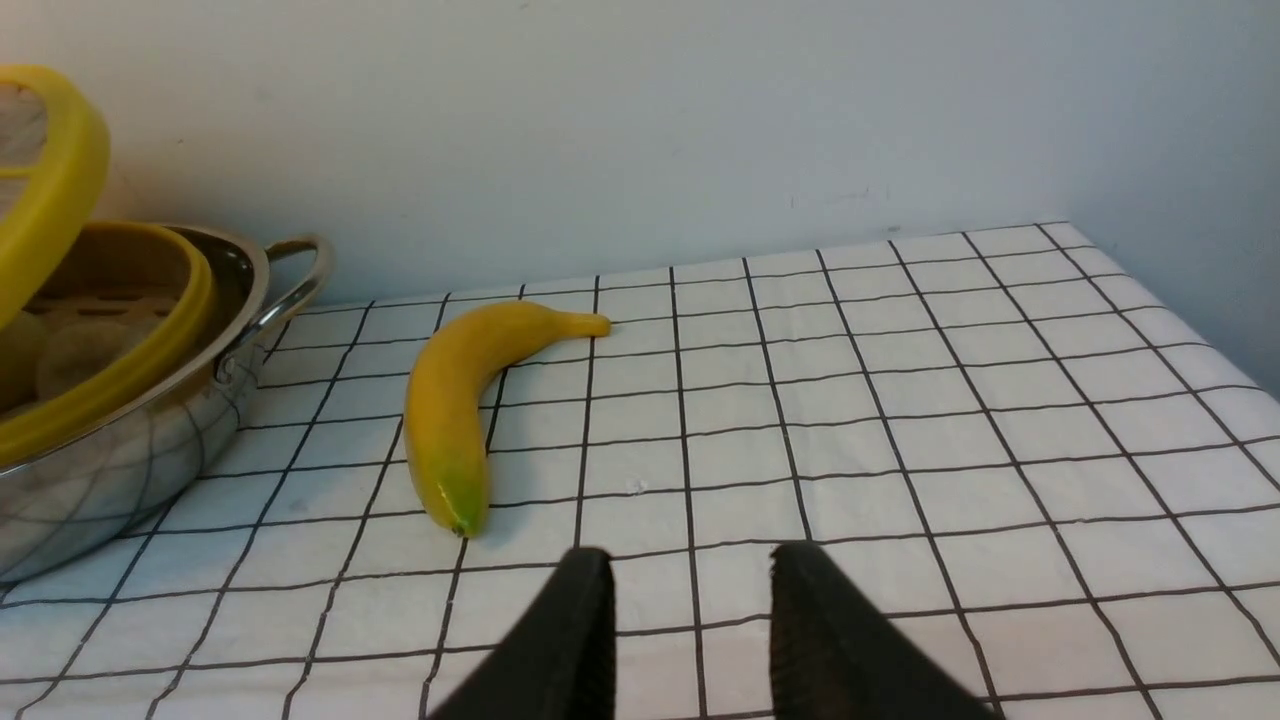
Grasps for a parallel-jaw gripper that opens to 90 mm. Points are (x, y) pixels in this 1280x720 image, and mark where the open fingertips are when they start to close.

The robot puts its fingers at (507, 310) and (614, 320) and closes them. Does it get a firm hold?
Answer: No

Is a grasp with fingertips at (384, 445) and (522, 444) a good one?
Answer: Yes

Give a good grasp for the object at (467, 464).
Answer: [[393, 441], [511, 444]]

